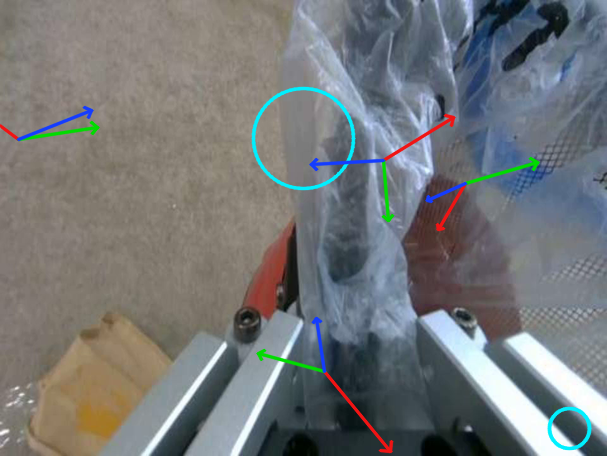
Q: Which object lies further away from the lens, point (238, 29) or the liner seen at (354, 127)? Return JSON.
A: {"estimate": "point (238, 29)"}
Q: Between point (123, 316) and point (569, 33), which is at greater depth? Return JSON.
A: {"estimate": "point (123, 316)"}
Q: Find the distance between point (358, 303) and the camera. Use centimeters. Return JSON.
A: {"estimate_cm": 9.2}
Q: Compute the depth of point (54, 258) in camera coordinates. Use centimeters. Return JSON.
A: {"estimate_cm": 38.2}
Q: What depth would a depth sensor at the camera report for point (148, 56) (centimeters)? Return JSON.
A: {"estimate_cm": 58.5}
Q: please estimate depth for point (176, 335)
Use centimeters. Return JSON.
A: {"estimate_cm": 41.2}
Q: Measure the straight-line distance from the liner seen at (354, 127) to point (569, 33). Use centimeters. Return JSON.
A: {"estimate_cm": 10.9}
